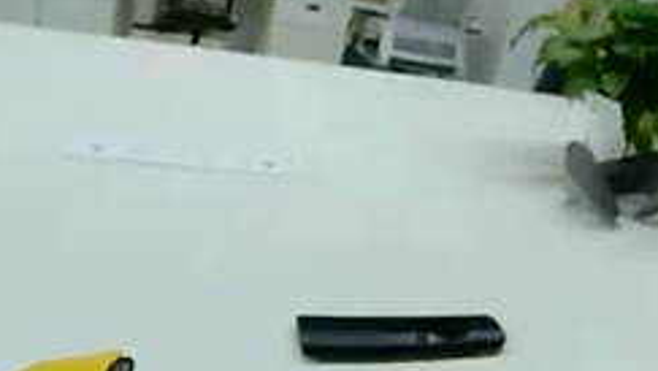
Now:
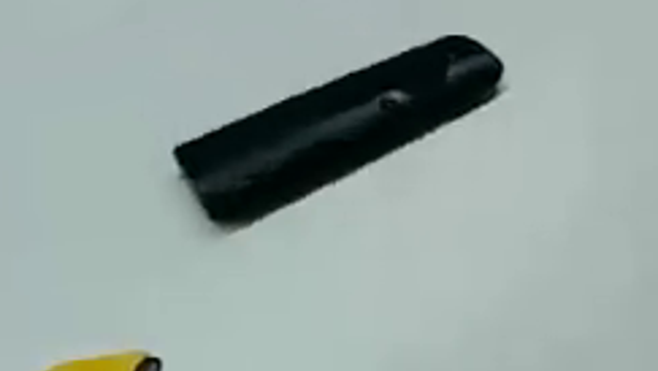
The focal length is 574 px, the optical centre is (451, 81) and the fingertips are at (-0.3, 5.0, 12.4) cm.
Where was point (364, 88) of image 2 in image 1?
[414, 324]
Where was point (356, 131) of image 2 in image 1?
[397, 344]
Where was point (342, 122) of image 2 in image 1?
[392, 338]
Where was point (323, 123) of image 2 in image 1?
[381, 335]
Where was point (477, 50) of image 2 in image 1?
[494, 327]
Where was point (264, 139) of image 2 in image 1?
[345, 329]
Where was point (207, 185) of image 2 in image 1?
[307, 338]
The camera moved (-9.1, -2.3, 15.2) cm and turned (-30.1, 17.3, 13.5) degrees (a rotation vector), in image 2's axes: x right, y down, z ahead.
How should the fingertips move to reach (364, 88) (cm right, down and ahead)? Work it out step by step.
In image 1: (414, 324)
Lens distortion: large, but it has little effect on this depth
With the camera's turn undone = (414, 324) rotated by (30.1, -17.3, -13.5) degrees = (261, 36)
Shift in x = 261 - 364 = -103 px
Pixels from centre = 261 - 451 = -190 px
Depth = (focal length * move right - pixels from centre * move ahead) / shift = (574 * (-9.1) - (-190) * 15.2) / (-103) = (-5223.4 - (-2888)) / (-103) = -2335.4 / (-103) = 22.7 cm
Right of the camera = (x - centre x) * depth / focal length = (364 - 451) * 22.7 / 574 = -3.4 cm
Down from the camera = (y - centre y) * depth / focal length = (88 - 81) * 22.7 / 574 = 0.3 cm
Offset = (right, down, depth) - fingertips = (-3.4, 0.3, 22.7) - (-0.3, 5.0, 12.4) = (-3.1, -4.7, 10.3) cm
Between the fingers? no
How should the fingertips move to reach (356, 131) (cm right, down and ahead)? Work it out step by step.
In image 1: (397, 344)
Lens distortion: large, but it has little effect on this depth
With the camera's turn undone = (397, 344) rotated by (30.1, -17.3, -13.5) degrees = (251, 58)
Shift in x = 251 - 356 = -105 px
Pixels from centre = 251 - 451 = -200 px
Depth = (focal length * move right - pixels from centre * move ahead) / shift = (574 * (-9.1) - (-200) * 15.2) / (-105) = (-5223.4 - (-3040)) / (-105) = -2183.4 / (-105) = 20.8 cm
Right of the camera = (x - centre x) * depth / focal length = (356 - 451) * 20.8 / 574 = -3.4 cm
Down from the camera = (y - centre y) * depth / focal length = (131 - 81) * 20.8 / 574 = 1.8 cm
Offset = (right, down, depth) - fingertips = (-3.4, 1.8, 20.8) - (-0.3, 5.0, 12.4) = (-3.1, -3.2, 8.4) cm
Between the fingers? no
